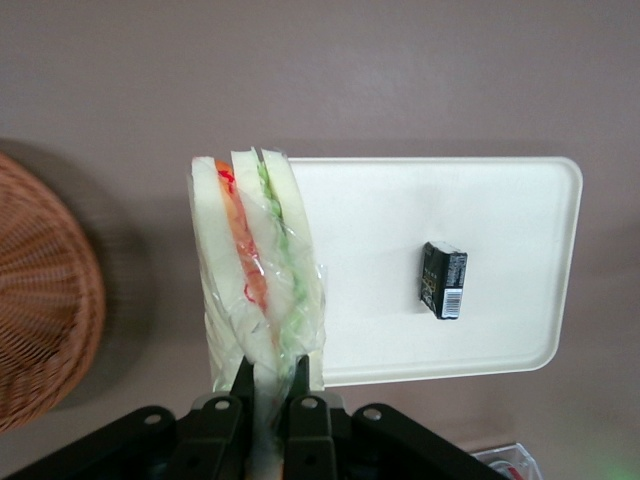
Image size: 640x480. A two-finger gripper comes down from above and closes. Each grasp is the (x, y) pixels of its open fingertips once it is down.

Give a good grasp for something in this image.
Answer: [[410, 283], [468, 278]]

